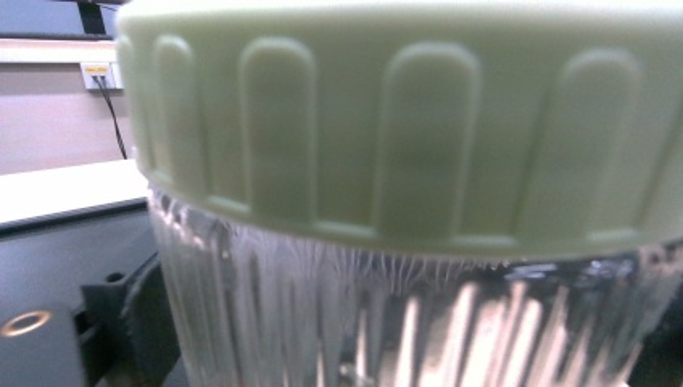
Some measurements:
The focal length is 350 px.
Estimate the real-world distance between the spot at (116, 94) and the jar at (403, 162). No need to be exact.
Approx. 146 cm

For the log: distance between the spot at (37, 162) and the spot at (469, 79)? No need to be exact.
Approx. 154 cm

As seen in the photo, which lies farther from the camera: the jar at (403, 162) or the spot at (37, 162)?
The spot at (37, 162)

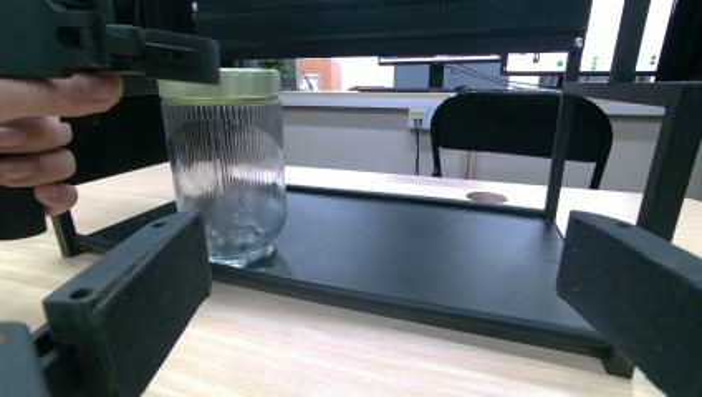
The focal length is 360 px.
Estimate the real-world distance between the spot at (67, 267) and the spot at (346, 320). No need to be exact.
Approx. 23 cm

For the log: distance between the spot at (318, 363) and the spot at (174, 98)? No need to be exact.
Approx. 17 cm

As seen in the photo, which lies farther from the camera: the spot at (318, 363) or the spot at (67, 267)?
The spot at (67, 267)

